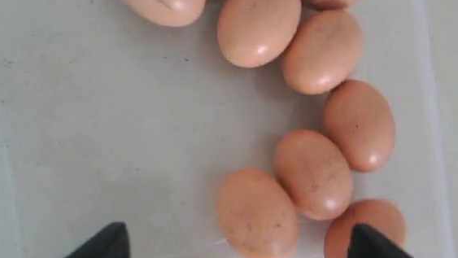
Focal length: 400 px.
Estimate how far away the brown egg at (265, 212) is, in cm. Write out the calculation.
Physical size ≈ 4.0 cm
Edges: (224, 234), (291, 200)
Apparent size = √((291 - 224)² + (234 - 200)²) = 75 px
Depth = focal length × physical size / apparent size = 400 × 4.0 / 75 = 21.3 cm
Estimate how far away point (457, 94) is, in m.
0.32
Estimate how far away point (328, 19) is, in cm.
22.3
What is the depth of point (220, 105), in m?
0.25
